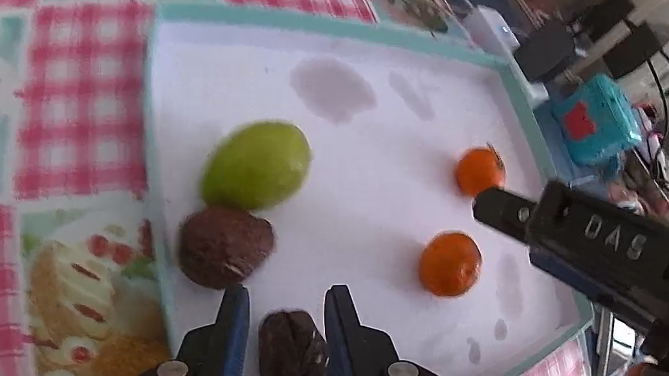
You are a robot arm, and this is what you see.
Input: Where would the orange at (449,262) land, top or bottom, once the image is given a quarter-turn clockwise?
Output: Bottom.
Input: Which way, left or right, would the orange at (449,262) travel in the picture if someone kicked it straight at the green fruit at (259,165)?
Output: Left.
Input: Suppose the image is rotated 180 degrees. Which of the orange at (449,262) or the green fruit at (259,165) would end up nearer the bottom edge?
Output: The green fruit.
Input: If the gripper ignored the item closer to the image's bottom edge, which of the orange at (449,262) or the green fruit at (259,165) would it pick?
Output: The green fruit.
